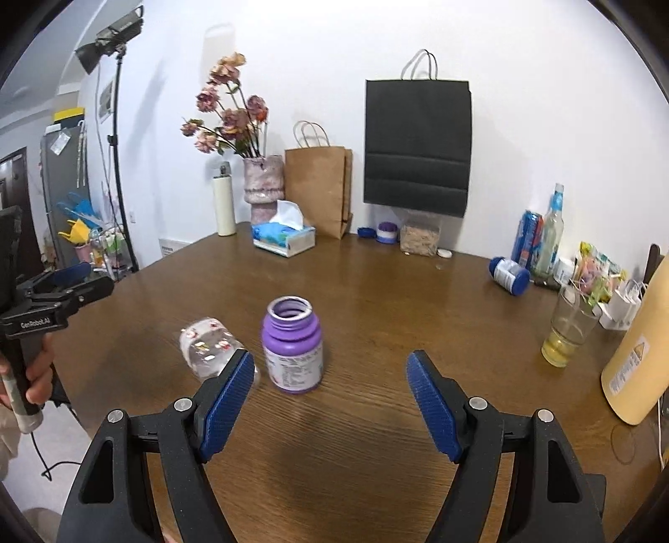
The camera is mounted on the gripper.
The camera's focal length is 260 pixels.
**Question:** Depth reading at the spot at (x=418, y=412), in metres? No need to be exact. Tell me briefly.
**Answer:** Close to 0.24 m.

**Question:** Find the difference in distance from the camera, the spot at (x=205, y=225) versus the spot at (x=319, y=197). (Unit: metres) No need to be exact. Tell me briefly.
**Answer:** Just about 0.34 m.

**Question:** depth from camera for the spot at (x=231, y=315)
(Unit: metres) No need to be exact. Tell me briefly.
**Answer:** 0.39 m.

